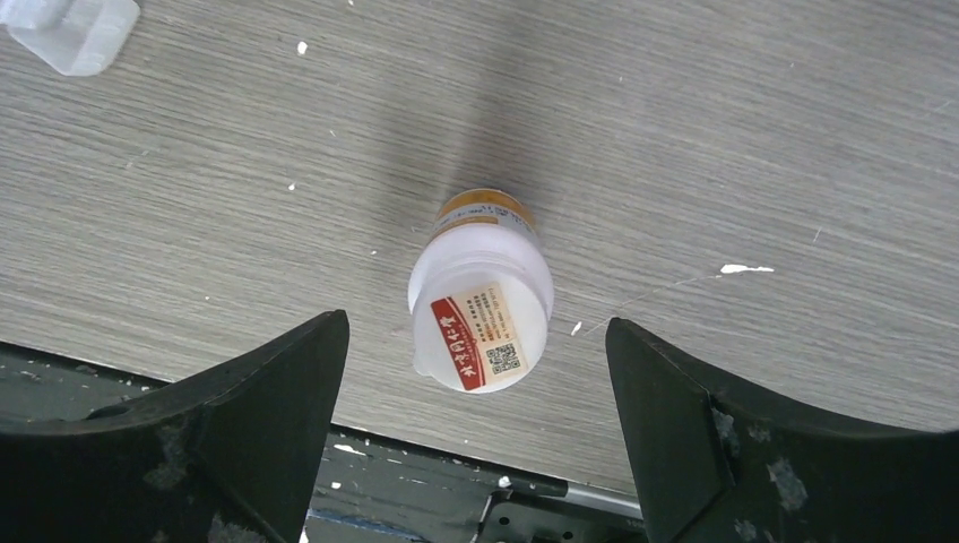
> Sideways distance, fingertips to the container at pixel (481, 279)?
Right 0.3 centimetres.
